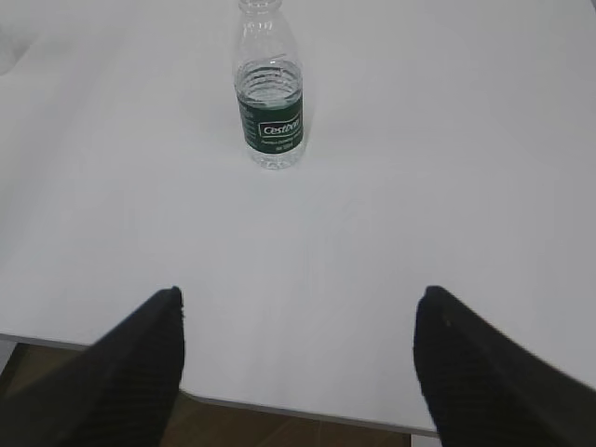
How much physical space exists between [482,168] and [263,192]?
8.37 inches

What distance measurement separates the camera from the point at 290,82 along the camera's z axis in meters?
0.384

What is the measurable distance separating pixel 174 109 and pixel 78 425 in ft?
1.571

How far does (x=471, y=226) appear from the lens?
15.80 inches

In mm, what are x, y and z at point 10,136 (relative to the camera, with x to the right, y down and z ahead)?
(-308, -75, 490)

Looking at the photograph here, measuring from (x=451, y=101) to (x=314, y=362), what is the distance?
12.80 inches

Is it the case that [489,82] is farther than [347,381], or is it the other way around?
[489,82]

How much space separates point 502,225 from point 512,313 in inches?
3.25

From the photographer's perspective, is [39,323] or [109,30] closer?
[39,323]

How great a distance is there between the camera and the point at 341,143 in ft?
1.542

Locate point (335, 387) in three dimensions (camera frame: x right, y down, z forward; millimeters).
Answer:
(25, 127, 323)

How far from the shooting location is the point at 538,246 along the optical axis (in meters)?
0.387

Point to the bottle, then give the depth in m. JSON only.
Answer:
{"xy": [270, 98], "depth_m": 0.384}

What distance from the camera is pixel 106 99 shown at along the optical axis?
523 mm

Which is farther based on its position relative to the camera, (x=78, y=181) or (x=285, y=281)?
(x=78, y=181)

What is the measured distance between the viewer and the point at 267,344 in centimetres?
34.3

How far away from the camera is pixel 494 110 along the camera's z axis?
0.491m

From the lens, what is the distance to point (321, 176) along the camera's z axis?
0.444m
